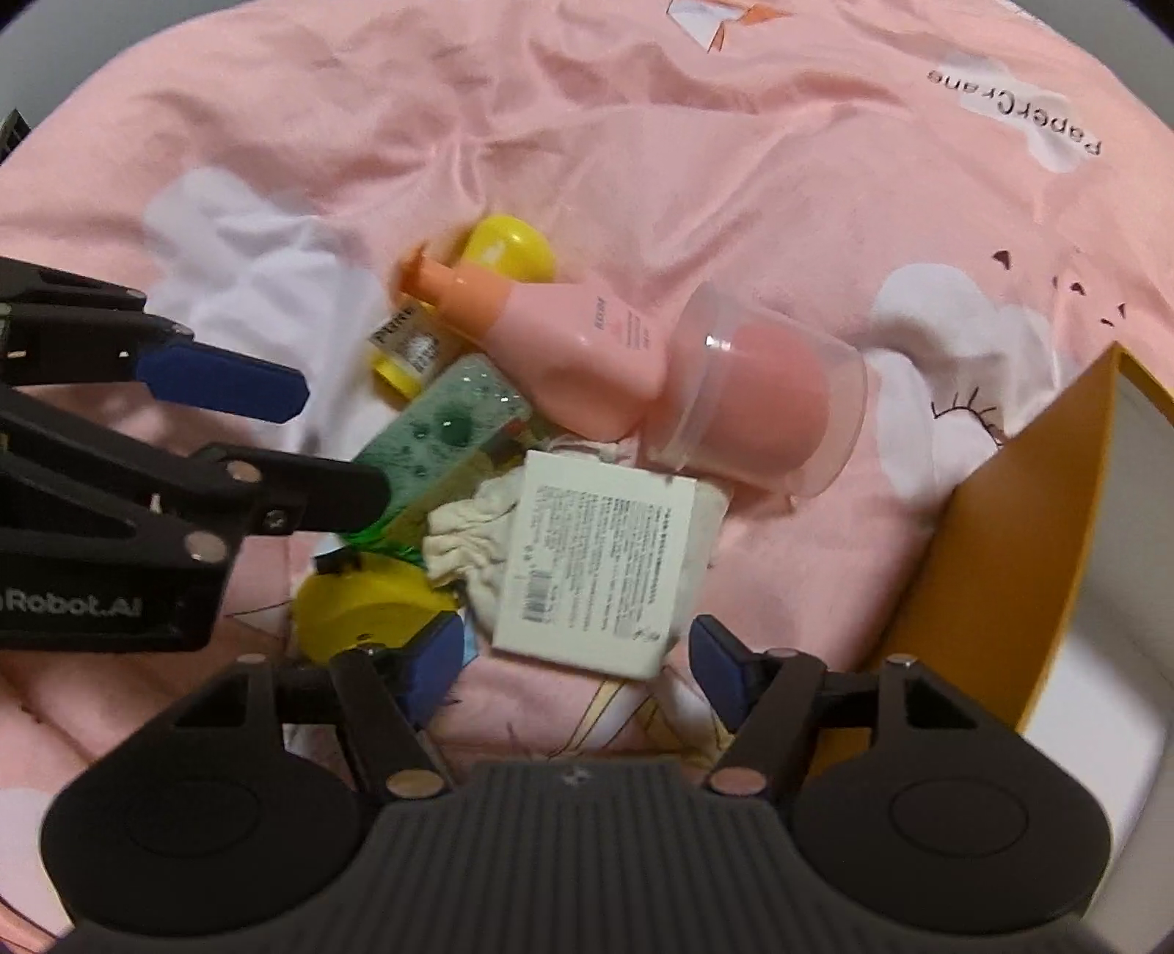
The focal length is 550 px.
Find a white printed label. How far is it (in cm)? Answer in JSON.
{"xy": [601, 534], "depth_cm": 17.8}
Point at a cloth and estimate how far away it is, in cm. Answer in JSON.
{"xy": [935, 183], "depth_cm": 19.5}
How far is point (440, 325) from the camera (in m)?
0.194
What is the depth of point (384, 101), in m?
0.192
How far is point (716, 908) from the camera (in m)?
0.037
